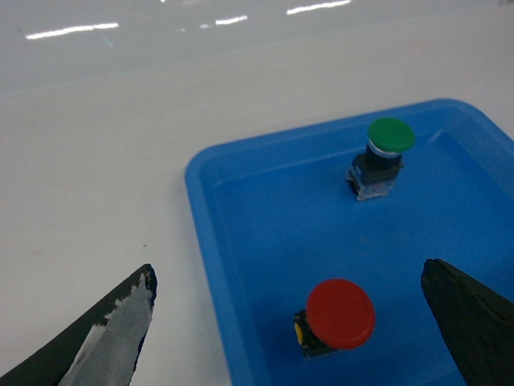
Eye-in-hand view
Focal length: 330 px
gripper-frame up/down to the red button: 7.5 cm down
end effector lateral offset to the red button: 3.4 cm right
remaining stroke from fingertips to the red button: 4.7 cm
